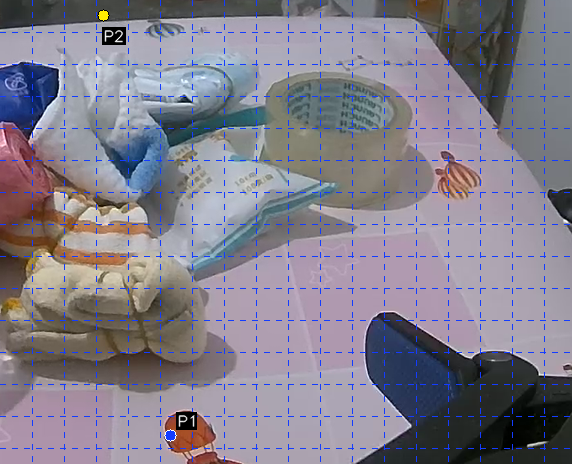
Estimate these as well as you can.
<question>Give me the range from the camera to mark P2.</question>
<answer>191.5 centimeters</answer>
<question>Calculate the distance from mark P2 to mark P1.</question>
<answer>193.6 centimeters</answer>
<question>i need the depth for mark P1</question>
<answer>25.8 centimeters</answer>
